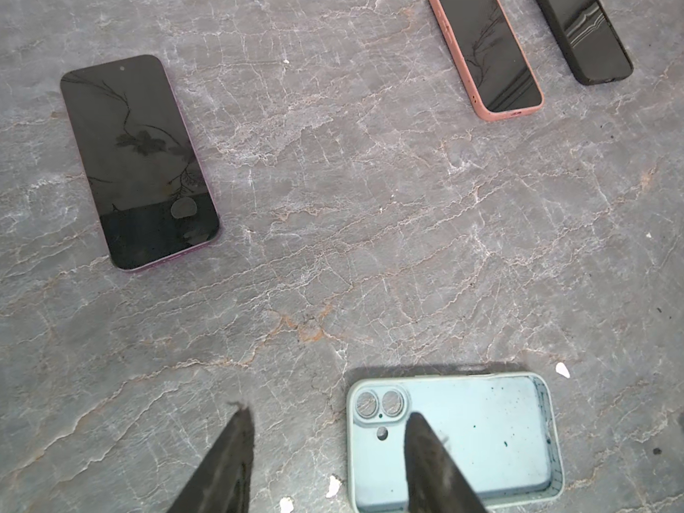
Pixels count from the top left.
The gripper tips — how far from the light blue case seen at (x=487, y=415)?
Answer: about 193mm
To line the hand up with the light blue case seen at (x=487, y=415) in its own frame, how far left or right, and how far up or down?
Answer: 113mm right, 125mm down
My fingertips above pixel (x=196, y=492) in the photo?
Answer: yes
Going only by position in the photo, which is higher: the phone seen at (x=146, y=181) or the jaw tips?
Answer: the phone seen at (x=146, y=181)
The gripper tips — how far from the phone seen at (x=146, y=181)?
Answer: about 204mm
